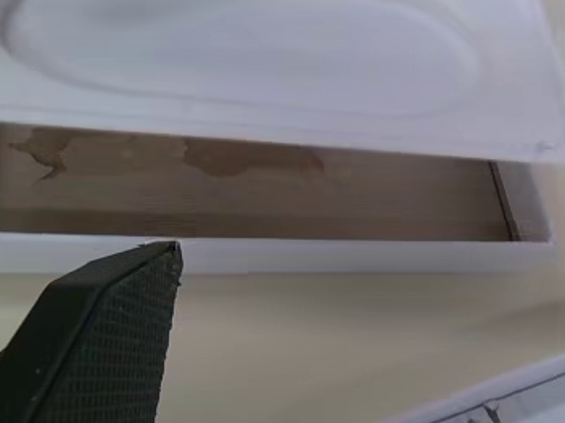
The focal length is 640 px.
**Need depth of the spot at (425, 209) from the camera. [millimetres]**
~214 mm

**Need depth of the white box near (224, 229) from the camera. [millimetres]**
~196 mm

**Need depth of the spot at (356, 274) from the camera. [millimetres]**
~198 mm

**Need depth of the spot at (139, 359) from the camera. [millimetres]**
~84 mm

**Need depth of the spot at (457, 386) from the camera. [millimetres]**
~182 mm

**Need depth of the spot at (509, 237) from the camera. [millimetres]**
~213 mm

